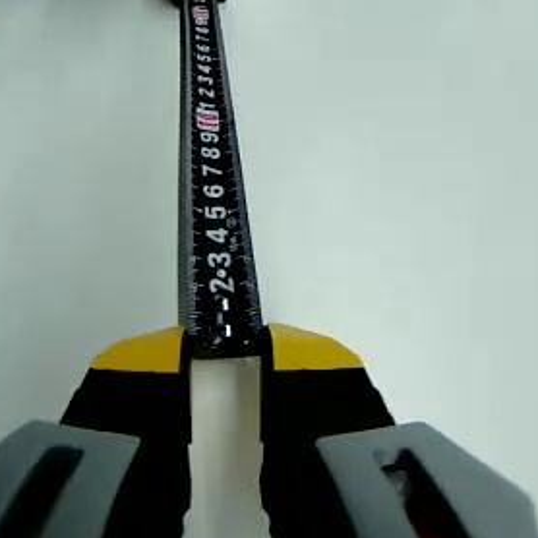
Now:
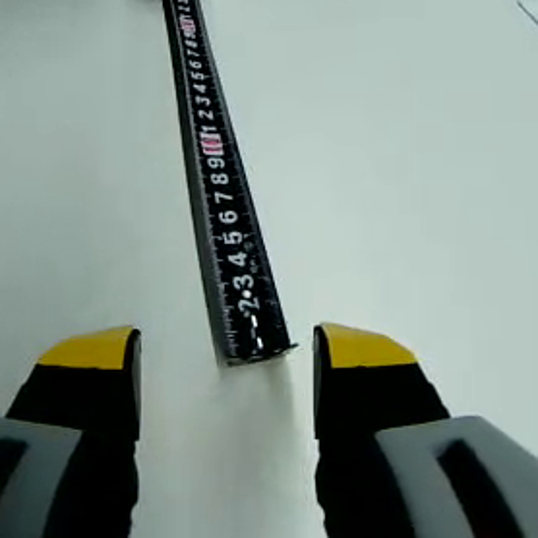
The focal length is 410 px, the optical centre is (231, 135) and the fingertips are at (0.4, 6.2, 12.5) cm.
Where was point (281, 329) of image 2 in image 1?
[254, 316]
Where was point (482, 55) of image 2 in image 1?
[528, 66]
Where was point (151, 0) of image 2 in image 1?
[169, 9]
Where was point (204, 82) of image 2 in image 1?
[209, 63]
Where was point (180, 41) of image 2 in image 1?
[190, 33]
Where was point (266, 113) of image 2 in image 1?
[280, 112]
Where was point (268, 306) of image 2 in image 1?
[243, 289]
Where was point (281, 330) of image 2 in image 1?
[254, 316]
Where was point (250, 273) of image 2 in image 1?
[229, 251]
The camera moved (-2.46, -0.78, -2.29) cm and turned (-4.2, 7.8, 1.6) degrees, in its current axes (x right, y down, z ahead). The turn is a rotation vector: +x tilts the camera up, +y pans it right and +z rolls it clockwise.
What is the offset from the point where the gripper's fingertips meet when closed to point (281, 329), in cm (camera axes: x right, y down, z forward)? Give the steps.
Same point in image 1: (254, 316)
Lens distortion: large, but it mostly cancels out here
With the camera's turn undone = (254, 316) rotated by (4.2, -7.8, -1.6) degrees = (203, 281)
Disparity in x = 203 − 281 = -78 px
Pixels from centre = 203 − 231 = -28 px
Depth = (focal length × move right − pixels from centre × move ahead) / disparity = (410 × (-2.46) − (-28) × (-2.29)) / (-78) = (-1008.6 − 64.12) / (-78) = -1072.72 / (-78) = 13.8 cm
Right of the camera ≈ 1.8 cm
Down from the camera ≈ 7.2 cm
Offset = (right, down, depth) − fingertips = (1.8, 7.2, 13.8) − (0.4, 6.2, 12.5) = (1.4, 1.0, 1.3) cm
Between the fingers? maybe
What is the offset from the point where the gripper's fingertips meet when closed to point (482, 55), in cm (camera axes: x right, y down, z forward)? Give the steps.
Same point in image 1: (528, 66)
Lens distortion: too large to triangulate
Depth ≈ 26.9 cm
Right of the camera ≈ 19.4 cm
Down from the camera ≈ -6.2 cm
Offset = (right, down, depth) − fingertips = (19.4, -6.2, 26.9) − (0.4, 6.2, 12.5) = (19.0, -12.4, 14.4) cm
Between the fingers? no
